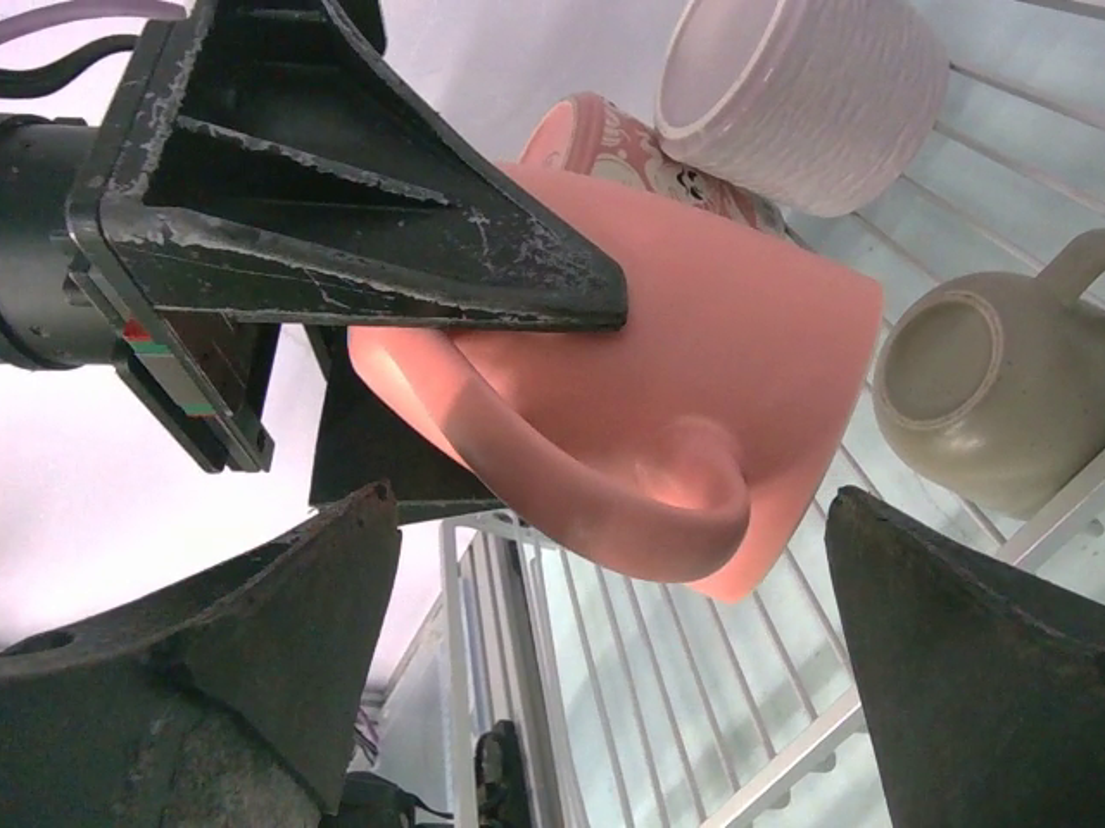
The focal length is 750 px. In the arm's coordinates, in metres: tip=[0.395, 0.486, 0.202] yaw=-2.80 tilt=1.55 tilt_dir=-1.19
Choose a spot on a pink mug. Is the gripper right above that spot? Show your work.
Pink mug: at (651, 432)
Spot straight below the gripper: (1101, 659)
Gap right in the image ≈ 0.022 m (measured in the arm's xy plane; from this camera angle, the point appears left of the landing spot)
Gap up in the image ≈ 0.002 m
Image right, in the arm's axes = (cos(yaw), sin(yaw)) = (cos(-2.80), sin(-2.80)) = (-0.942, -0.335)
Image up, in the arm's axes = (-sin(yaw), cos(yaw)) = (0.335, -0.942)
Move = gap right × image right + gap up × image up = 0.022 × (-0.942, -0.335) + 0.002 × (0.335, -0.942) = (-0.020, -0.009) m
Goal = tip + move = (0.395, 0.486) + (-0.020, -0.009) = (0.375, 0.477) m
Distance to move = √((-0.020)² + (-0.009)²) = 0.022 m
Lined up (within 0.02 m)? 0.022 ≥ 0.02, so no
